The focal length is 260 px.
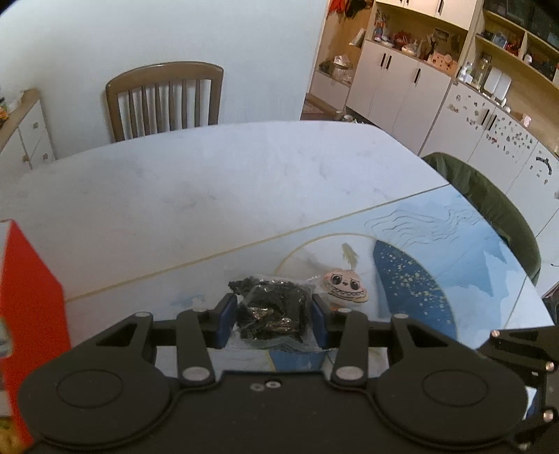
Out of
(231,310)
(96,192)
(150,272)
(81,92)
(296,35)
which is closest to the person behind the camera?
(231,310)

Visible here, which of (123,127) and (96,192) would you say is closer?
(96,192)

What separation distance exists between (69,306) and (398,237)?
1.389ft

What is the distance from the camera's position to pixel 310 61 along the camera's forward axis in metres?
1.102

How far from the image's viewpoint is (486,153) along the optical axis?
1.363m

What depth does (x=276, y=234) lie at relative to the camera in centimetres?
31.3

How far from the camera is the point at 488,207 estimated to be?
0.510 m

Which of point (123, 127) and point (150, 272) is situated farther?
point (123, 127)

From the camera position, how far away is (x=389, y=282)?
0.291m

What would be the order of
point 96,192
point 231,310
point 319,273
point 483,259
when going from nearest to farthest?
point 231,310 → point 319,273 → point 96,192 → point 483,259

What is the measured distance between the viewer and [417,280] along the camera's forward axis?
301 mm

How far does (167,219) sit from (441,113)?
2142 millimetres

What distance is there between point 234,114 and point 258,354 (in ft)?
3.885

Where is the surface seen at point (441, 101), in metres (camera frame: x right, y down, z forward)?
(1.302, -1.070, 1.521)

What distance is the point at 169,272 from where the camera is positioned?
0.254 m

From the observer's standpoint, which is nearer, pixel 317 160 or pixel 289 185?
pixel 289 185

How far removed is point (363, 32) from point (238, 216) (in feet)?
8.743

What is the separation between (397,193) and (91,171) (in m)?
0.527

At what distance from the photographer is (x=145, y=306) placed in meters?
0.224

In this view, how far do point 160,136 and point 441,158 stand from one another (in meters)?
0.689

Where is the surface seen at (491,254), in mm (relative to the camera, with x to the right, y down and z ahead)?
(415, 31, 370)

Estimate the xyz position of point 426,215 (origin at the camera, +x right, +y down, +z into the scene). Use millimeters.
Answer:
(264, -39, 399)

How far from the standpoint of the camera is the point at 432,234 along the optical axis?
0.368 metres
